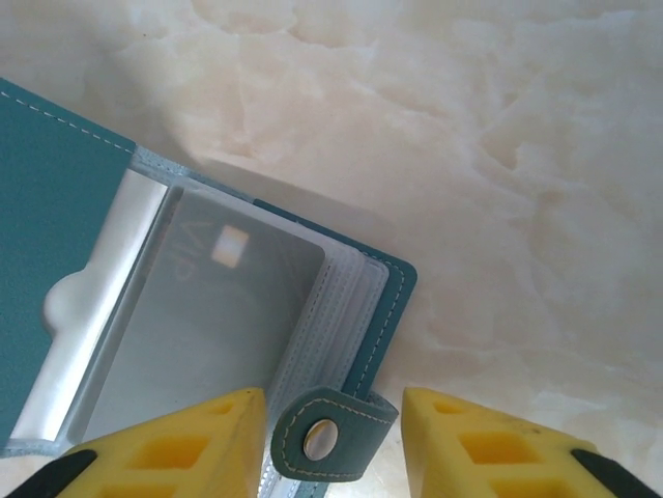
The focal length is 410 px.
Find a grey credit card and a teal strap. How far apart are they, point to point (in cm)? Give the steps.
Grey credit card: pixel (222, 284), depth ≈ 11.6 cm
Teal strap: pixel (365, 422), depth ≈ 9.9 cm
Gap across the image ≈ 5.1 cm
Depth gap = 11.6 - 9.9 = 1.7 cm
Total distance = √(gap across the image² + depth gap²) = √(5.1² + 1.7²) = 5.4 cm
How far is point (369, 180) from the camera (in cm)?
13.4
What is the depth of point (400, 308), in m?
0.13
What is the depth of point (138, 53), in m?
0.14
